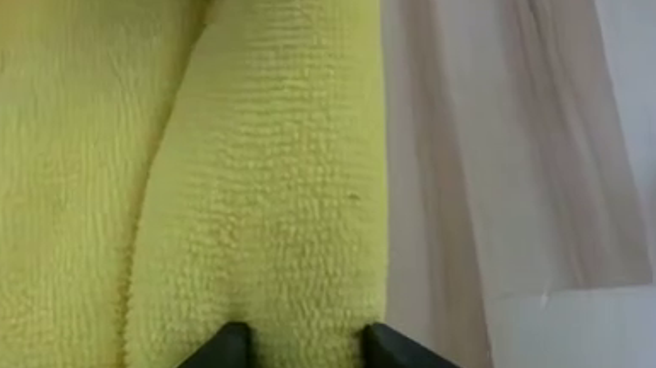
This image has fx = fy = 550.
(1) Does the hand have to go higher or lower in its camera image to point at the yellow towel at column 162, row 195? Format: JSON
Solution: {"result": "up"}
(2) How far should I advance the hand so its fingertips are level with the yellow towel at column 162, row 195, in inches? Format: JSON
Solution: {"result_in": 0.5}
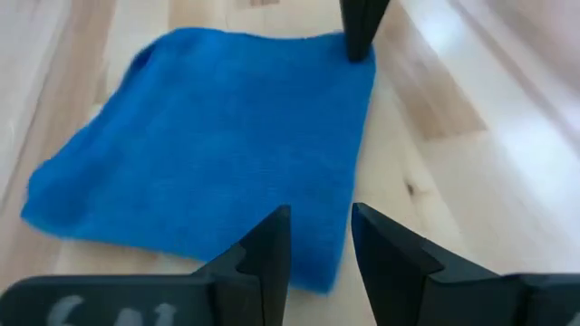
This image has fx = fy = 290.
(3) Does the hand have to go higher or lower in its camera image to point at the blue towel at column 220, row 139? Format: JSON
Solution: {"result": "up"}
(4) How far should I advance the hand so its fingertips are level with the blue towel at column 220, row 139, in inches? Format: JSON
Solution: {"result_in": 1.8}
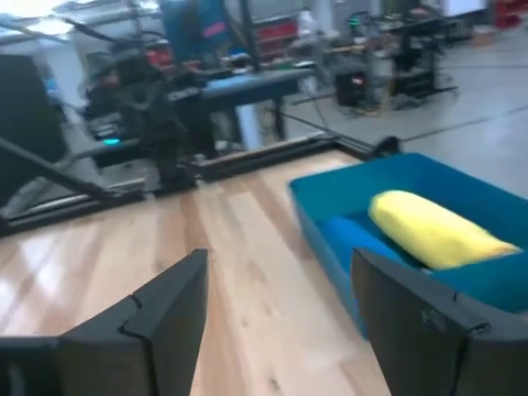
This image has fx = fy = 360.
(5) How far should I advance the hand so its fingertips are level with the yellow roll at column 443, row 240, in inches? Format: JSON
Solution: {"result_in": 8.1}
